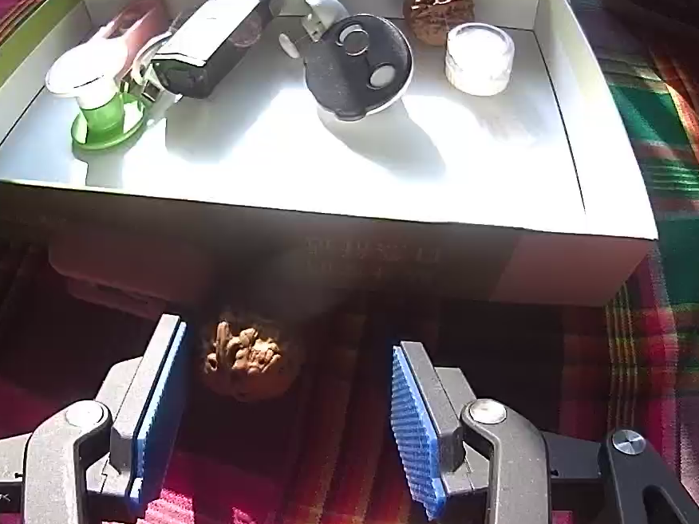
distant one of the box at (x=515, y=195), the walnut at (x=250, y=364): The box.
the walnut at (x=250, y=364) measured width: 22 mm.
